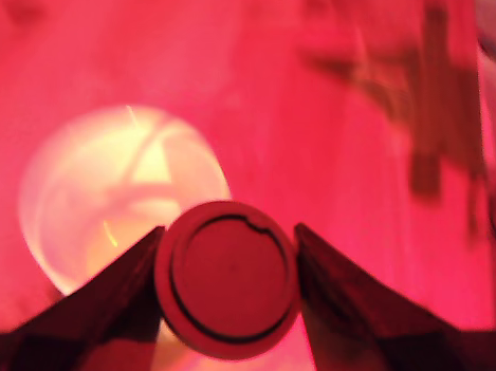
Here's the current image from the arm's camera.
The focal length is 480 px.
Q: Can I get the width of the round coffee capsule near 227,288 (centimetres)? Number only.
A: 3.3
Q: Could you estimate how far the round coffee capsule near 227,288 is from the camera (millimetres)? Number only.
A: 110
